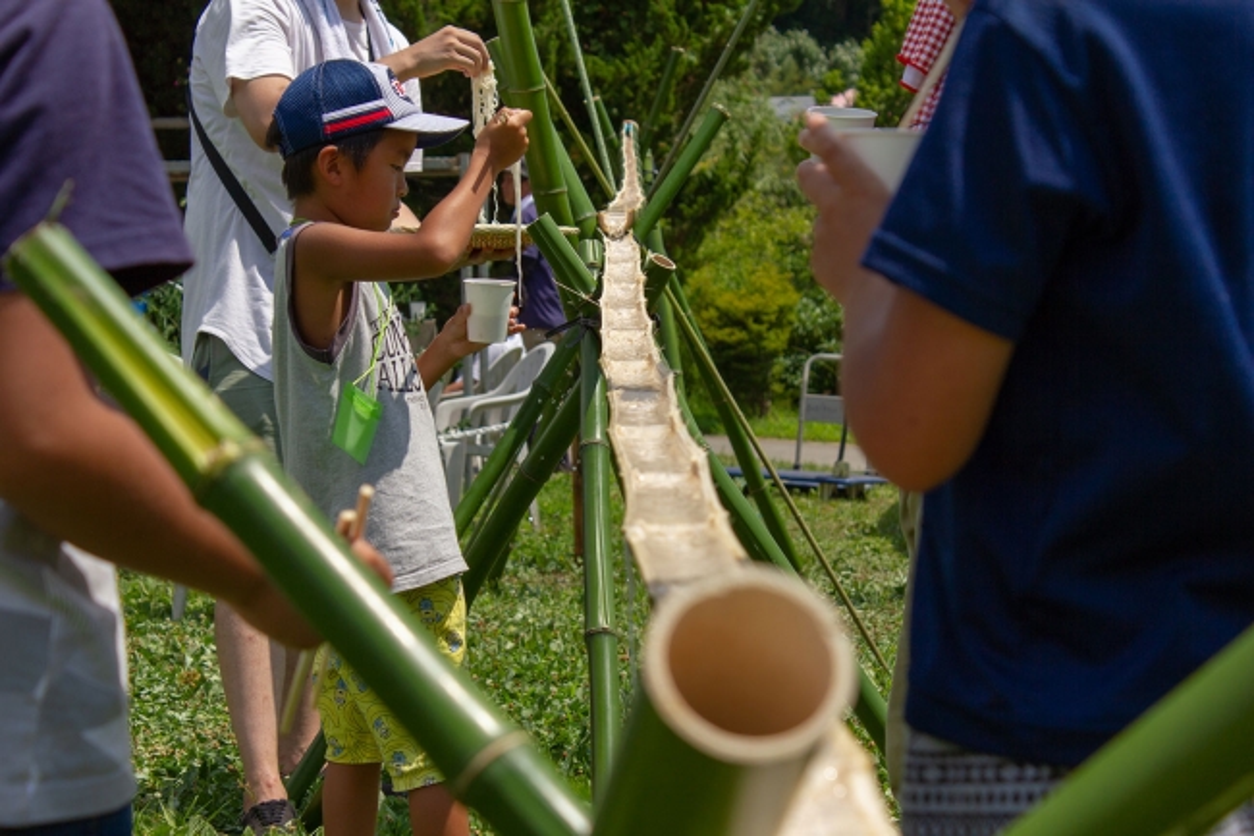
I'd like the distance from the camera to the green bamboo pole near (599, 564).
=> Somewhere near 3.00 m.
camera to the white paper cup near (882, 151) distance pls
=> Approximately 1.96 m.
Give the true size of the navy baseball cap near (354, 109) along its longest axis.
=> It's 0.25 m long.
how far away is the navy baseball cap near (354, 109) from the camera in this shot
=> Somewhere near 2.95 m.
